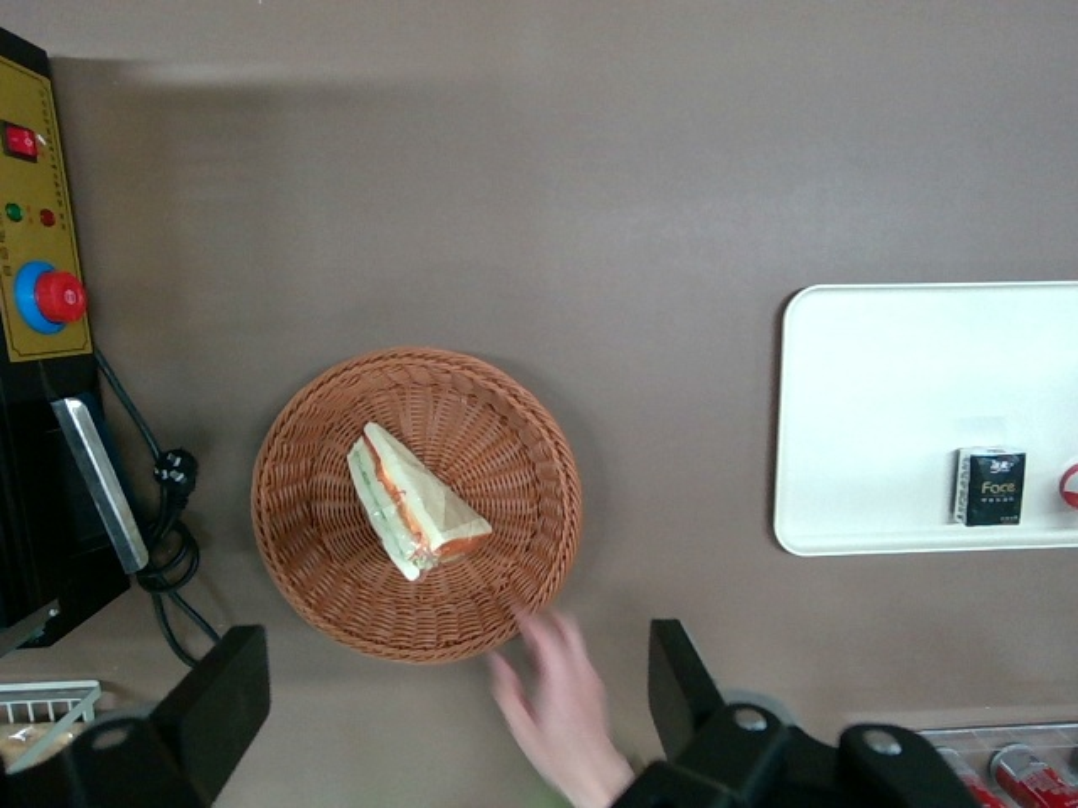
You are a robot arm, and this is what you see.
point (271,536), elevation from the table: 0.052 m
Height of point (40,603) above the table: 0.132 m
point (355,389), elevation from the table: 0.029 m
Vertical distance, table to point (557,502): 0.040 m
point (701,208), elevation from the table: 0.000 m
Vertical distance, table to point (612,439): 0.000 m
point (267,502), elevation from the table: 0.050 m
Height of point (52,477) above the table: 0.095 m
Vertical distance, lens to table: 0.617 m
